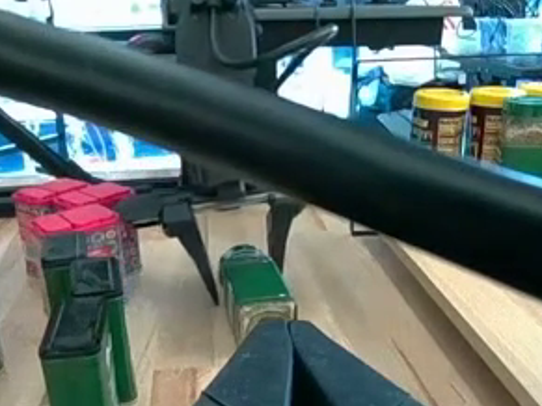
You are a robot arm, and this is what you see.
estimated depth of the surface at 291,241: 25.0 in.
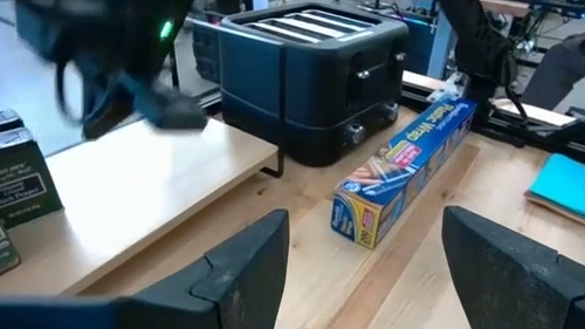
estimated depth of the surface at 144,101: 12.0 in.
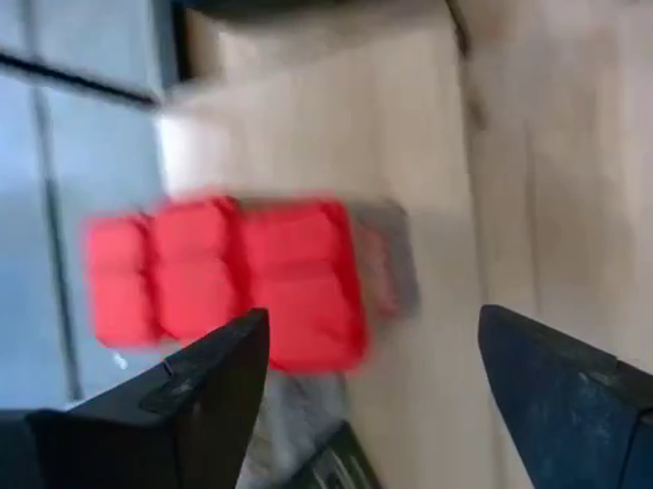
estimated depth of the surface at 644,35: 8.2 in.
